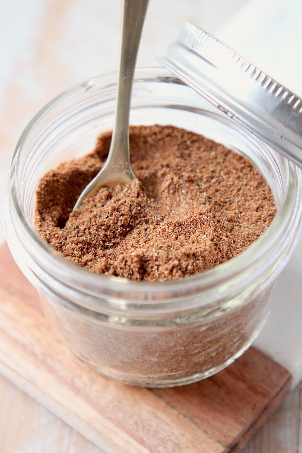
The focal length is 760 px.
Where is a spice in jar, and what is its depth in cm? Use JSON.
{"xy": [156, 206], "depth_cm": 18.6}
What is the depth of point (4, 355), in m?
0.202
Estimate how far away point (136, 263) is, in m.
0.167
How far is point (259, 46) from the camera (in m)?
0.240
